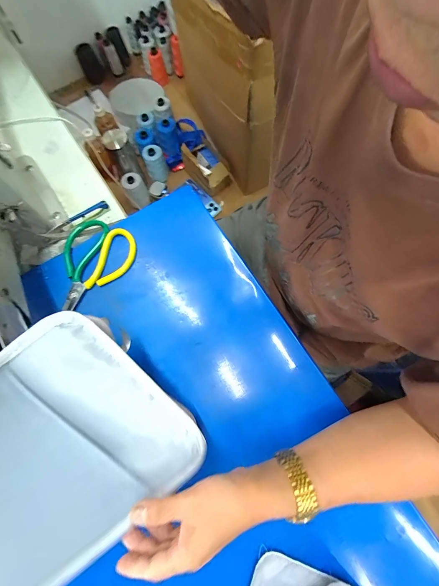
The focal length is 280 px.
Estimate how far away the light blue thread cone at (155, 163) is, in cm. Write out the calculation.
Endpoints: (149, 144), (163, 182)
Real size ~ 13.3 cm
Size in the image = sqrt((163 - 149)**2 + (182 - 144)**2) = 40 px
Distance from the camera = focal length * real size / size in the image = 280 * 13.3 / 40 = 93.1 cm
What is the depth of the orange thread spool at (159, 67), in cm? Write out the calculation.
Endpoints: (152, 47), (163, 86)
Real size ~ 14.5 cm
Size in the image = sqrt((163 - 152)**2 + (86 - 47)**2) = 41 px
Distance from the camera = focal length * real size / size in the image = 280 * 14.5 / 41 = 99.0 cm
